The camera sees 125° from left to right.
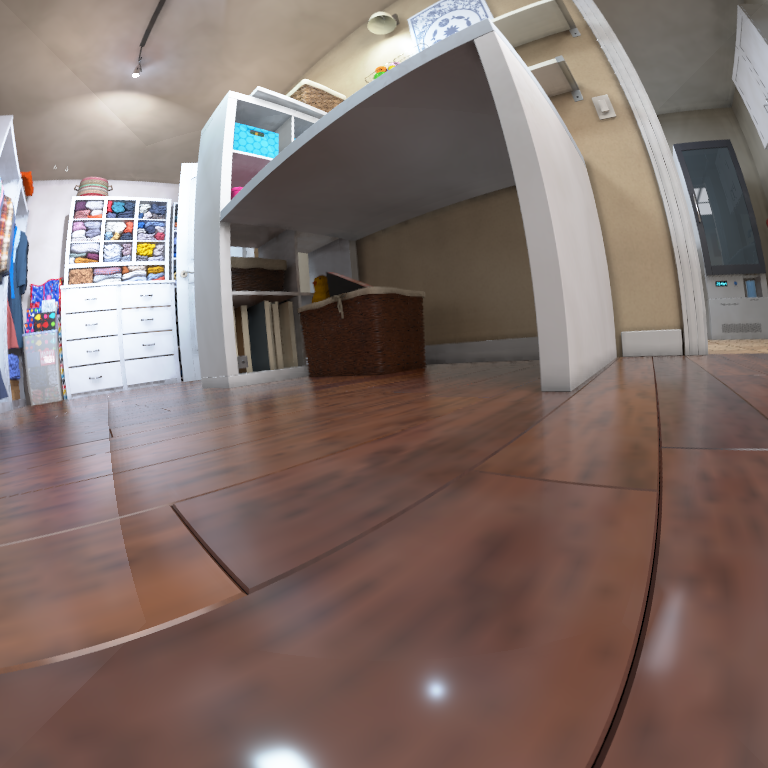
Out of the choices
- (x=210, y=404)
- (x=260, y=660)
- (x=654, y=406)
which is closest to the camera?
(x=260, y=660)

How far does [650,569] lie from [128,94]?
3513 mm

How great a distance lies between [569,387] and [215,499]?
483 mm

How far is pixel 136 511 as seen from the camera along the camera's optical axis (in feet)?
0.590

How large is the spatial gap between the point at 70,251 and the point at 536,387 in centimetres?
384.0

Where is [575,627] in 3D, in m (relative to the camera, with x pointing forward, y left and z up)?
(0.076, -0.057, -0.072)

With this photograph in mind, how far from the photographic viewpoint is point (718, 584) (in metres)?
0.066

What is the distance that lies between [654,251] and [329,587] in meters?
1.347

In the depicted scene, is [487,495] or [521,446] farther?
[521,446]

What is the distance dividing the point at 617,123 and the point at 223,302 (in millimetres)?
1726

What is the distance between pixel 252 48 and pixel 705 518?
309.9cm

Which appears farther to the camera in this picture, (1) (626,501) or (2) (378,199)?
(2) (378,199)

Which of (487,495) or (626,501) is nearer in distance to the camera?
(626,501)

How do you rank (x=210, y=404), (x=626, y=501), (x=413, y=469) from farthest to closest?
(x=210, y=404) → (x=413, y=469) → (x=626, y=501)

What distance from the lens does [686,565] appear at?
0.271 feet

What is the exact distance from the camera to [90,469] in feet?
0.879

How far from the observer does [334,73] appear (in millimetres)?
1792

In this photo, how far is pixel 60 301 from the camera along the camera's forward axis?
229.3 cm

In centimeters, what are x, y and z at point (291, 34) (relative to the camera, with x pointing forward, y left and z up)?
(154.0, 65.1, 245.9)

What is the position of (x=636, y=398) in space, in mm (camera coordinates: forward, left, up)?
(373, -325, -19)

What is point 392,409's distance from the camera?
50.1cm

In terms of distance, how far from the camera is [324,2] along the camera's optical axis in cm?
128.5

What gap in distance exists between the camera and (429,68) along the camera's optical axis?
55.0 centimetres
